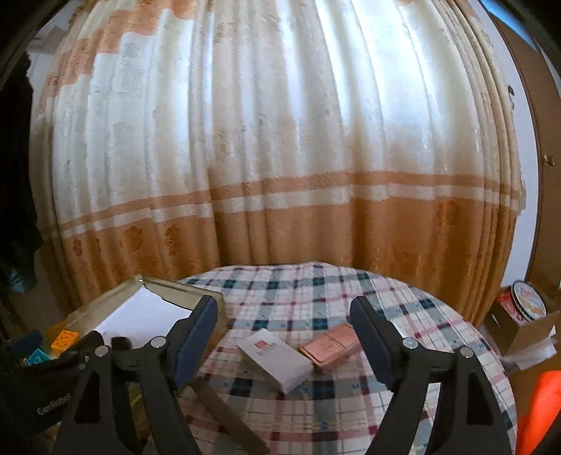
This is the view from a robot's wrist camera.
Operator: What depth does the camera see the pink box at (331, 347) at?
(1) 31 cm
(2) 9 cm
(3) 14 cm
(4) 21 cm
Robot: (4) 21 cm
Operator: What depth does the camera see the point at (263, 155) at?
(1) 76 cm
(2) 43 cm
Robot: (2) 43 cm
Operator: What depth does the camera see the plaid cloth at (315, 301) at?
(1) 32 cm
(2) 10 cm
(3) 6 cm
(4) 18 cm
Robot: (1) 32 cm
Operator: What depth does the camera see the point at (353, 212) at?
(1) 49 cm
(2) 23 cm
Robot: (1) 49 cm
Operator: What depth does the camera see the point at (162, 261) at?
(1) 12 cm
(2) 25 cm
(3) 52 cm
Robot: (3) 52 cm
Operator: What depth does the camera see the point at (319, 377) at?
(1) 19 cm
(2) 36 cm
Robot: (1) 19 cm
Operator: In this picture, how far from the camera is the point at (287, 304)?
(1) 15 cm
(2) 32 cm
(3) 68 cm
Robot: (2) 32 cm
